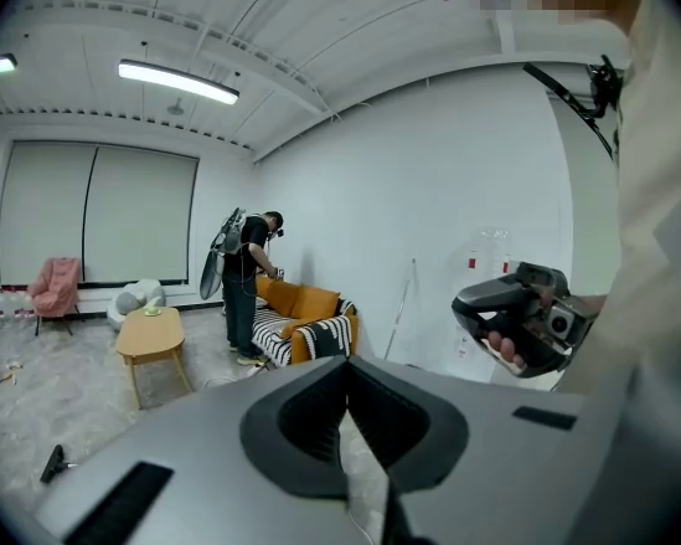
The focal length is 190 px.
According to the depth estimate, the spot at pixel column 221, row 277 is 1.5 metres from the camera.
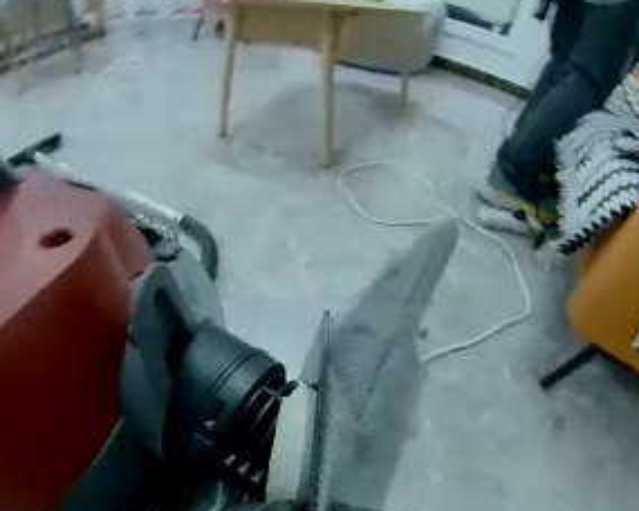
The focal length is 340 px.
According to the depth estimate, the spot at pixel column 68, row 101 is 1.6 metres from the camera.
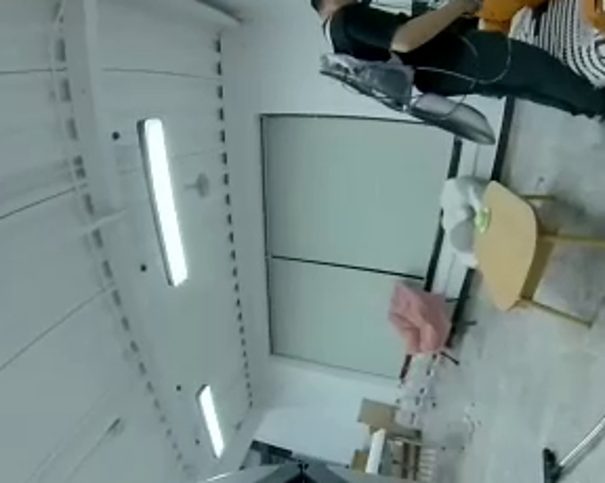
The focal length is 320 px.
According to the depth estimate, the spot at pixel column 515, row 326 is 2.0 metres from the camera.
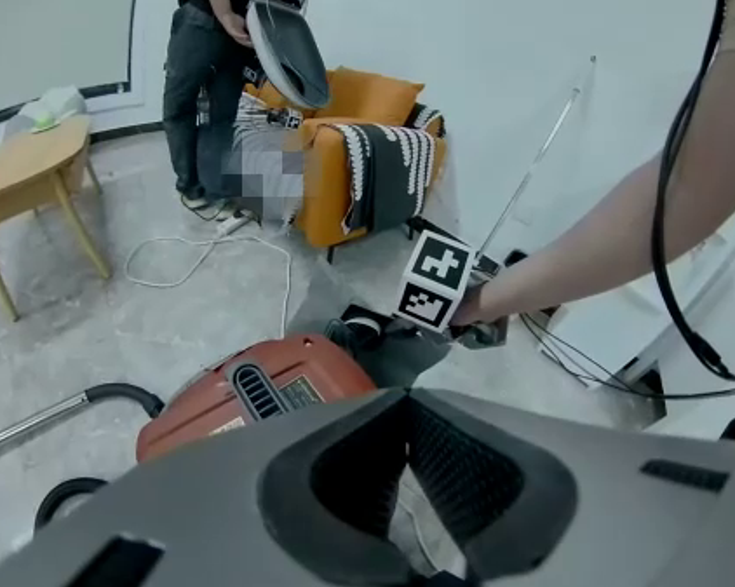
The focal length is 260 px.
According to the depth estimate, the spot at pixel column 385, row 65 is 1.1 metres from the camera.
